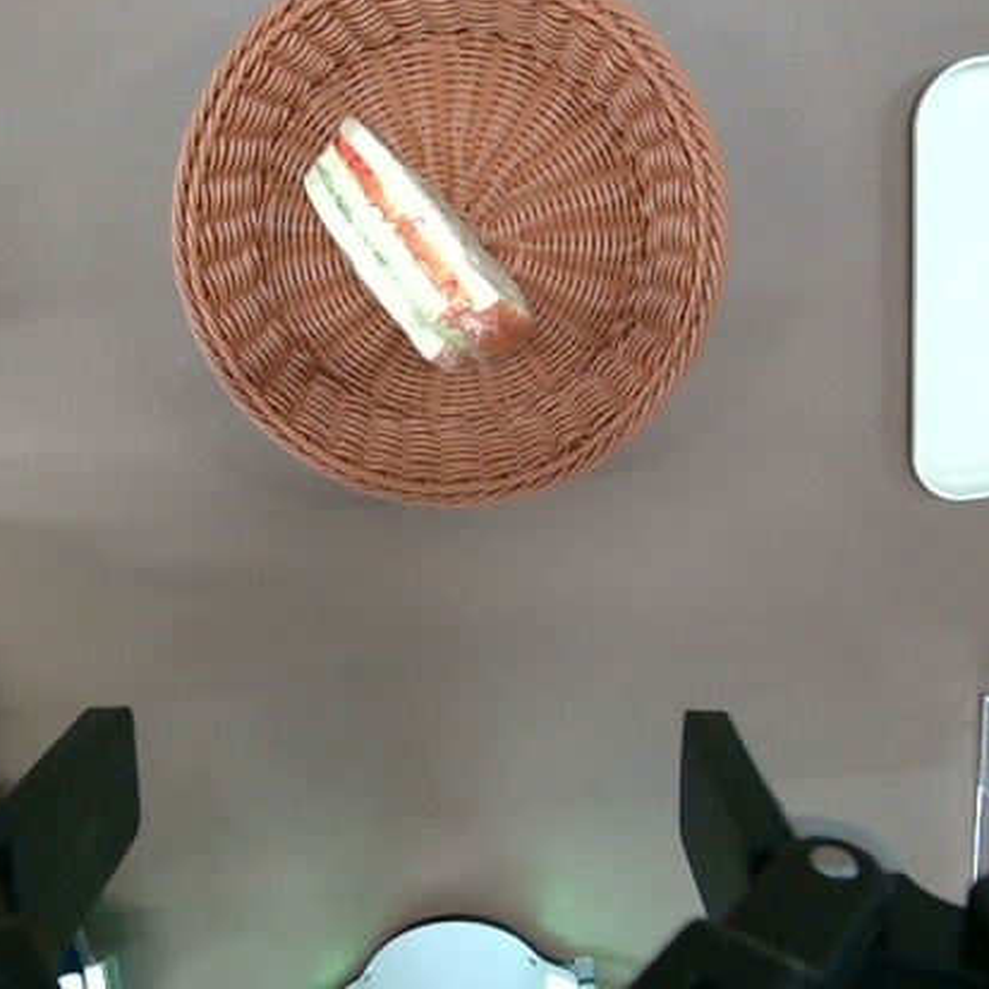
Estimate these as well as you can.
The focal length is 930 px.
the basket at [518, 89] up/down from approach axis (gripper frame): 17.7 centimetres up.
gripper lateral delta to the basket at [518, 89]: 3.2 centimetres to the right.
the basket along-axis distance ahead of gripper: 38.1 centimetres.
